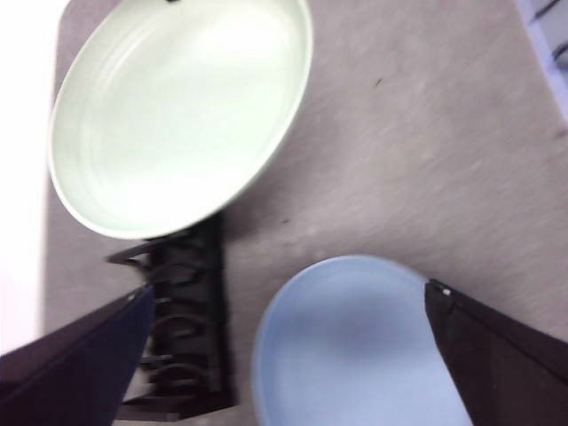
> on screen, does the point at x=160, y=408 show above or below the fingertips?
The point at x=160, y=408 appears below the fingertips in the image.
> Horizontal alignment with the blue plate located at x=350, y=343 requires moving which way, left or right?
Confirmed: right.
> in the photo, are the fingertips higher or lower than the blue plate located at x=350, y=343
In the photo, the fingertips appear higher than the blue plate located at x=350, y=343.
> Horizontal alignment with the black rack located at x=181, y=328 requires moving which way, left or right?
Confirmed: left.
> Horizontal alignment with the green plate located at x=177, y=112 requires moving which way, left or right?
Confirmed: left.
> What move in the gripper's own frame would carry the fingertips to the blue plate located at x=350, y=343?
You'd move 2.0 inches right, 6.0 inches down and 6.7 inches forward.
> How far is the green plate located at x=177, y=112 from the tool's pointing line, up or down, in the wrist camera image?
Go 1.3 inches up.
